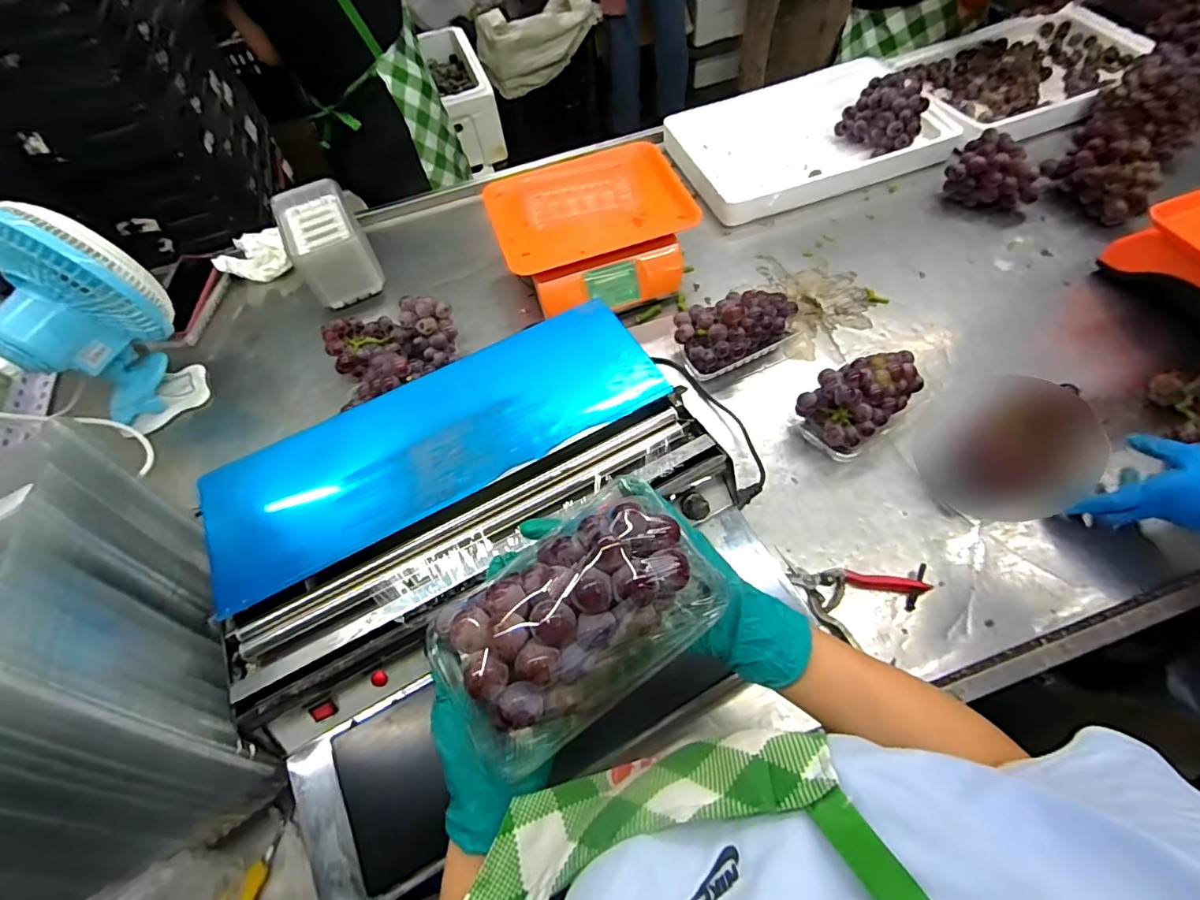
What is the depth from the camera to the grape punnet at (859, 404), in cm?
68.5
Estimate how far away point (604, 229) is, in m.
0.787
